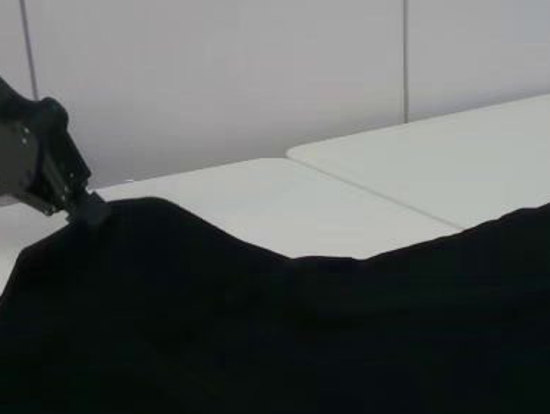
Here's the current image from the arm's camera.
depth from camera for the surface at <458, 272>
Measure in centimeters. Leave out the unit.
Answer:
56.8
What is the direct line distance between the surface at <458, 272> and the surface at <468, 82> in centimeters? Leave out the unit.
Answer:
50.2
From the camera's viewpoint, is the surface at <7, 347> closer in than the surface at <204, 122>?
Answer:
yes
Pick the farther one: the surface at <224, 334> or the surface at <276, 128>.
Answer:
surface at <276, 128>
